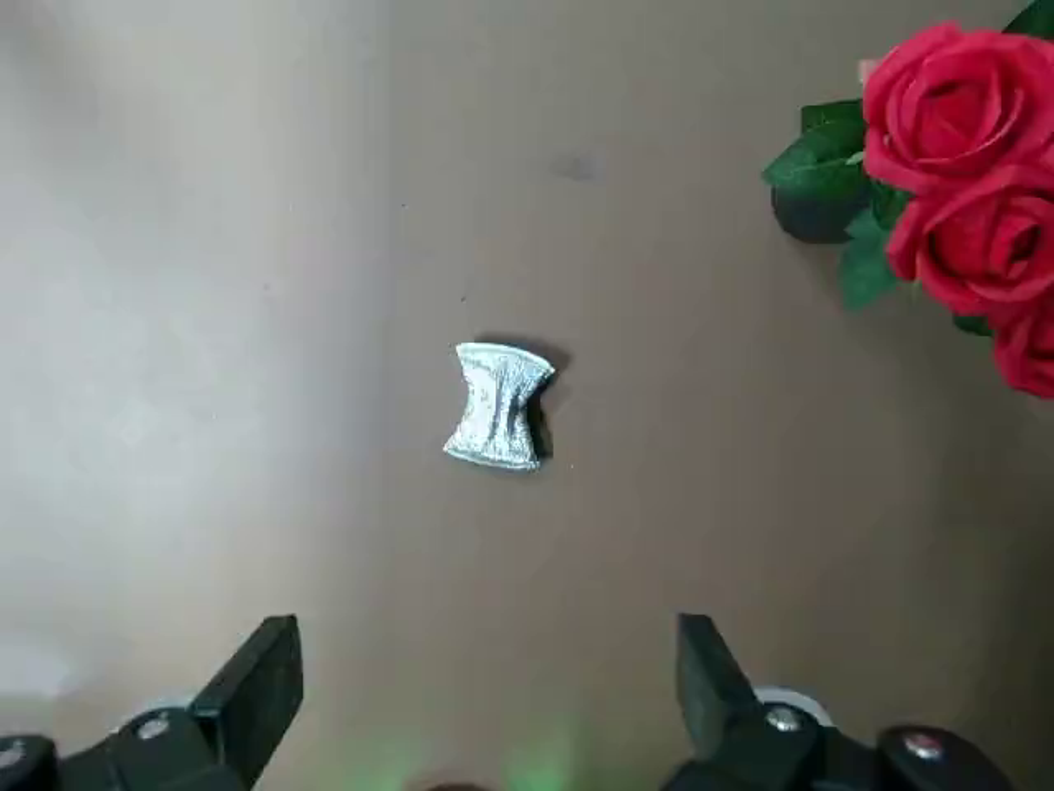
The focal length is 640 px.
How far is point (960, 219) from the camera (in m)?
0.251
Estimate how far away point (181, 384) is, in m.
0.638
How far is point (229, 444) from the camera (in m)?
0.649
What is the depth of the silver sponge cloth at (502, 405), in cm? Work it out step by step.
Physical size ≈ 12.3 cm
Edge pixels: (495, 466), (509, 345)
Apparent size = √((509 − 495)² + (466 − 345)²) = 122 px
Distance from the camera = focal length × physical size ÷ apparent size = 640 × 12.3 ÷ 122 = 64.5 cm
